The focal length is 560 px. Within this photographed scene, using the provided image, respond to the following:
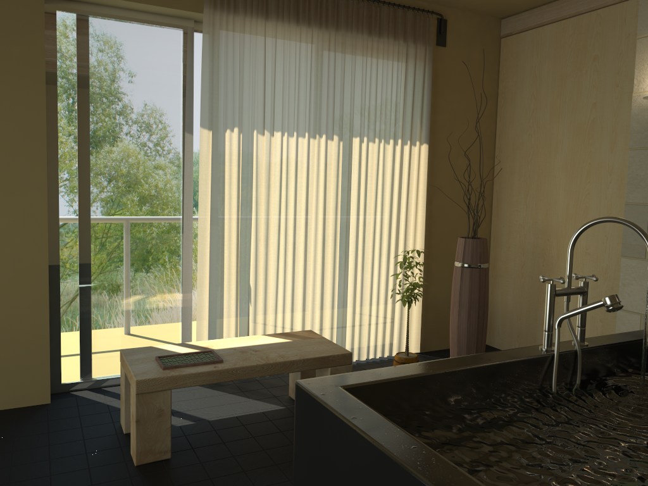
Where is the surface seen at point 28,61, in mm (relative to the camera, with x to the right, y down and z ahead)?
(-1595, -932, 3026)

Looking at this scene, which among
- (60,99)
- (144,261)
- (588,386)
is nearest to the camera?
(588,386)

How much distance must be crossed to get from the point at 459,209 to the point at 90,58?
2842 mm

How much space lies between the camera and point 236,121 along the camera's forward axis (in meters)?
3.55

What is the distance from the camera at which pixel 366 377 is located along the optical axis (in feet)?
5.18

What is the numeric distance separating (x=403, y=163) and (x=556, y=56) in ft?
4.35

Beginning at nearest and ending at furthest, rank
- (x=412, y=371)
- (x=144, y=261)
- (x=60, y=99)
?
(x=412, y=371) < (x=60, y=99) < (x=144, y=261)

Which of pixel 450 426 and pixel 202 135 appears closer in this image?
pixel 450 426

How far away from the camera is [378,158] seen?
4.04 metres

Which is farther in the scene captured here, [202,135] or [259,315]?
[259,315]

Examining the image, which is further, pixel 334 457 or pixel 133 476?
pixel 133 476

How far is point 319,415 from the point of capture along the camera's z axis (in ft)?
4.61

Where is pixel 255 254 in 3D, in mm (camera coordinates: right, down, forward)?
(-446, 129, 3682)

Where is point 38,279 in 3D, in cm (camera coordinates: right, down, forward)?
(-160, 25, 314)

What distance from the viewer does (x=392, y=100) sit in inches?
160

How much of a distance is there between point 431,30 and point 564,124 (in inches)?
46.4

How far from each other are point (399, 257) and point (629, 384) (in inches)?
92.0

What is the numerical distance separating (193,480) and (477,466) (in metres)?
1.53

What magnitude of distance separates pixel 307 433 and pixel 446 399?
453mm

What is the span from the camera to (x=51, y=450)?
2.66m

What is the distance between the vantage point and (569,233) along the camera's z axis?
3955mm

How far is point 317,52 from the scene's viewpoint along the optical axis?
12.3ft

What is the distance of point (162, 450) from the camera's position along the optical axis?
8.48 ft
